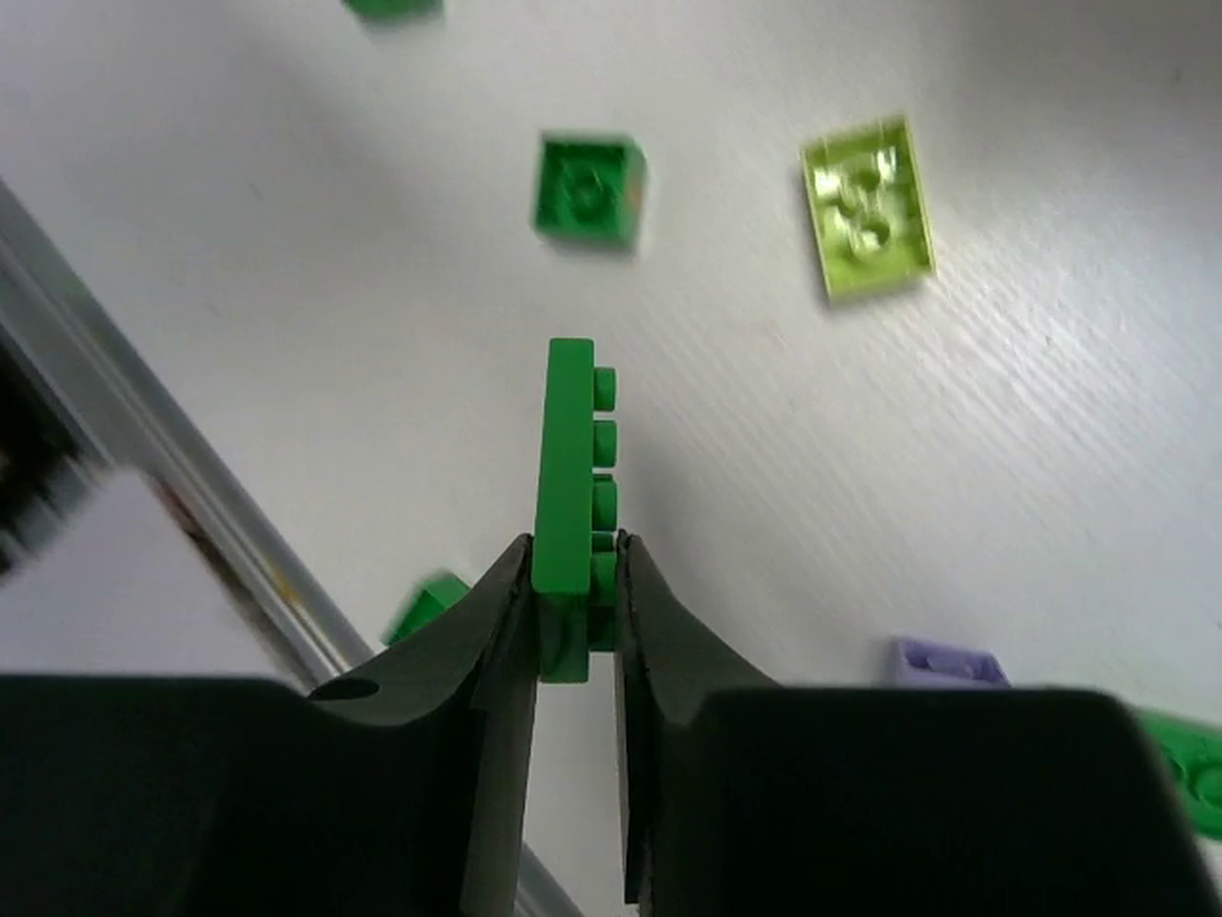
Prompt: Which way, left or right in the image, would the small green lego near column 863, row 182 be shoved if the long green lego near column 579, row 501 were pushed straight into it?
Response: right

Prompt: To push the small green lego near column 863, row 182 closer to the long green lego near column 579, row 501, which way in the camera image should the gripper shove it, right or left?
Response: left

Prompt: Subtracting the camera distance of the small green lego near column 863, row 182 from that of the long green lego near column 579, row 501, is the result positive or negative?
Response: negative

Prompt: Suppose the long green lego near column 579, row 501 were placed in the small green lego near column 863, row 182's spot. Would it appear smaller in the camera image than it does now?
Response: yes

